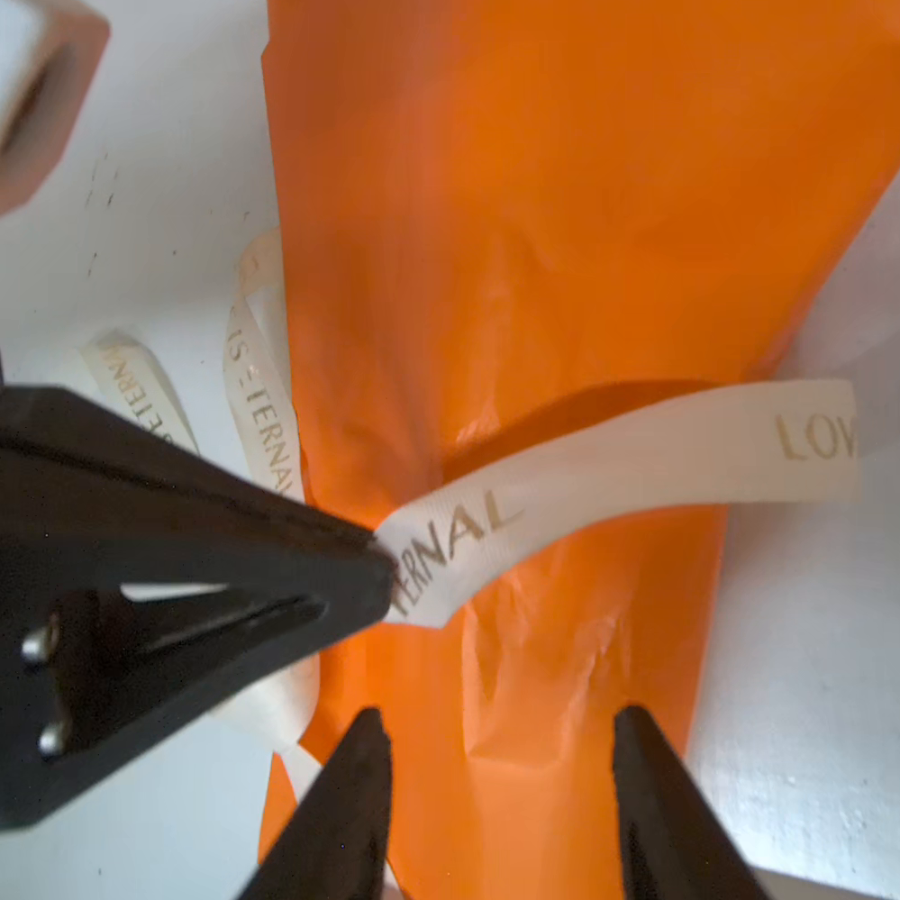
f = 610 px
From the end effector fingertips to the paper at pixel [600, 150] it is 5 in.
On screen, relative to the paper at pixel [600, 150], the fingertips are lower.
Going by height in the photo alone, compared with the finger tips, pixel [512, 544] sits higher.
